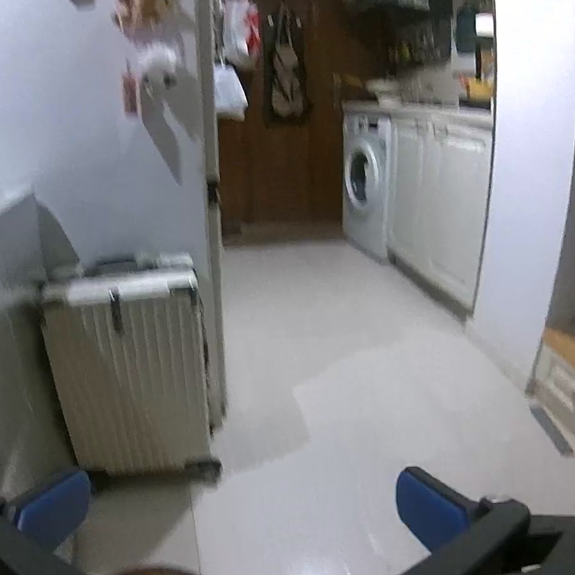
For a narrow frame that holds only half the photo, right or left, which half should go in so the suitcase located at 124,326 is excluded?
right
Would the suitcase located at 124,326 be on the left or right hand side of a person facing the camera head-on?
right
